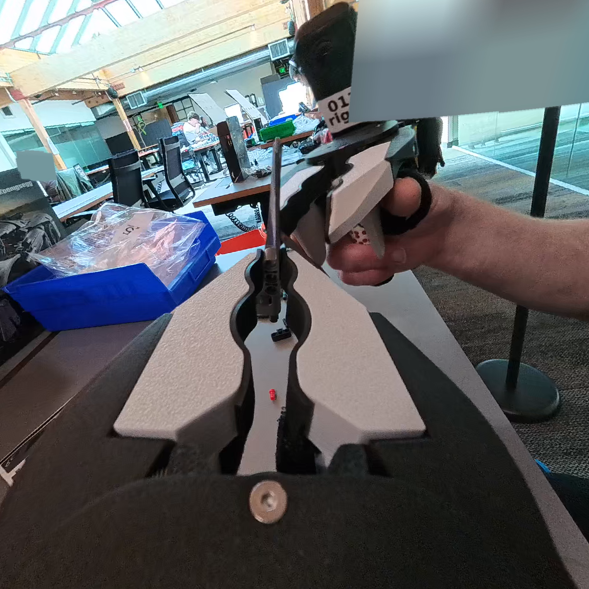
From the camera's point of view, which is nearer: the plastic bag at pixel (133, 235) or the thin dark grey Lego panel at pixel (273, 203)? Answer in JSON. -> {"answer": "thin dark grey Lego panel"}
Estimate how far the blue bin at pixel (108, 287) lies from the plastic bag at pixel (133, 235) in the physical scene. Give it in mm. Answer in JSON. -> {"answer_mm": 135}
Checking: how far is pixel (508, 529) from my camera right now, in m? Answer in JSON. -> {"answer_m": 0.054}
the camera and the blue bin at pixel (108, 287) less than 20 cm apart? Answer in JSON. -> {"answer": false}
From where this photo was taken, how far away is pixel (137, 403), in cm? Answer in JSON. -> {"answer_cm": 6.7}
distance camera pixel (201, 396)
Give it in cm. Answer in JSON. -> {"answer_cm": 6.9}
